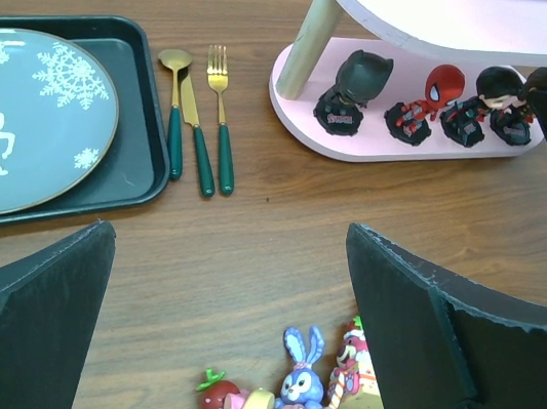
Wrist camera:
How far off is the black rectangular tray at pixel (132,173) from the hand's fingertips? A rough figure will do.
About 11 in straight-line.
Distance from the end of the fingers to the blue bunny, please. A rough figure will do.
9 in from the fingertips.
